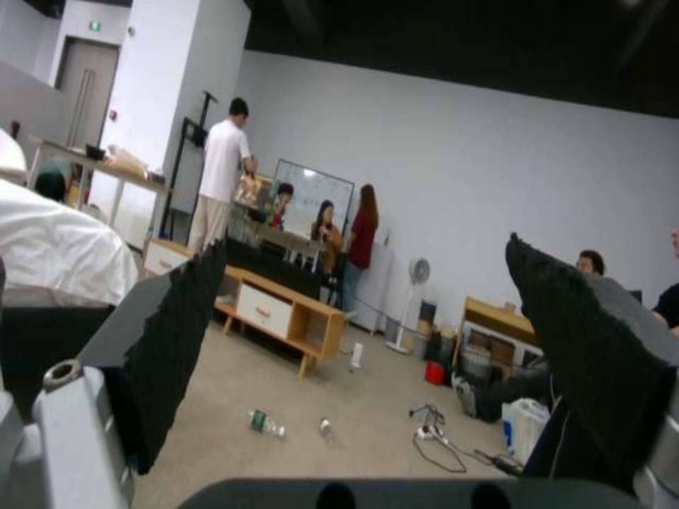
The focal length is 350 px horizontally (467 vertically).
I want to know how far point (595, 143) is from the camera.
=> About 467.7 cm
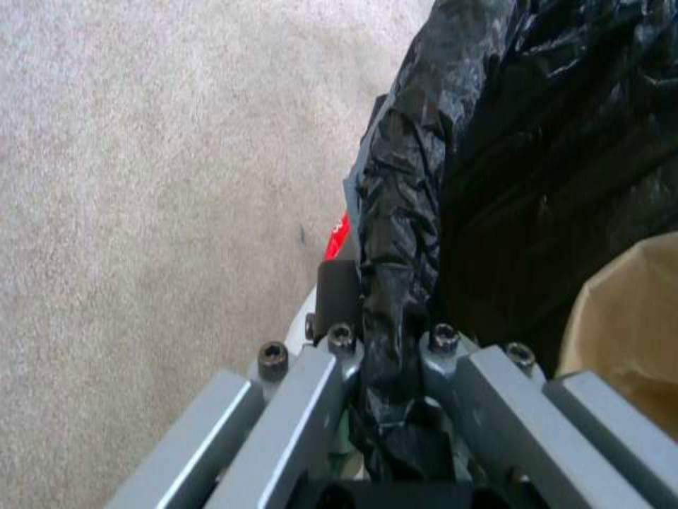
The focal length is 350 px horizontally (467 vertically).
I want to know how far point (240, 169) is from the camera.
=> About 43.8 cm
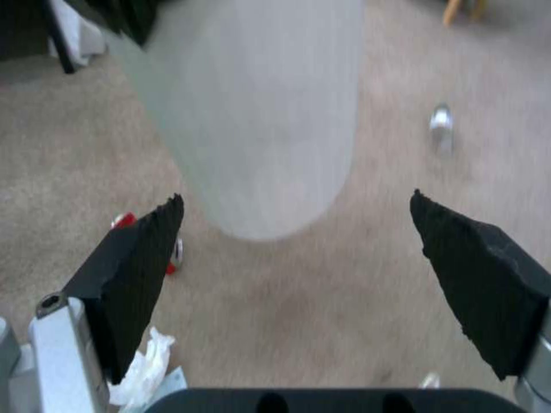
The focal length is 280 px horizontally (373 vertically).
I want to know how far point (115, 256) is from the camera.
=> About 8.3 cm
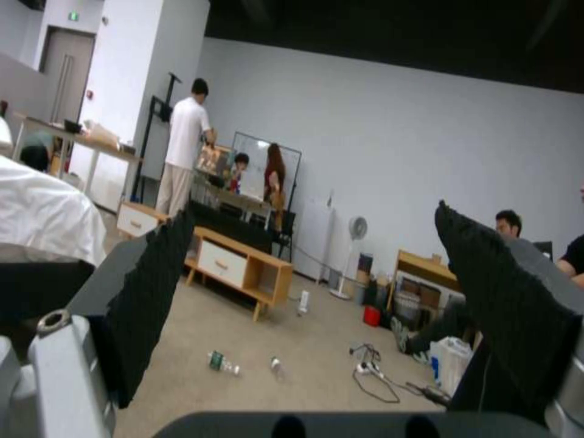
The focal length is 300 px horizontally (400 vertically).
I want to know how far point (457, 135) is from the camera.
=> About 484.0 cm
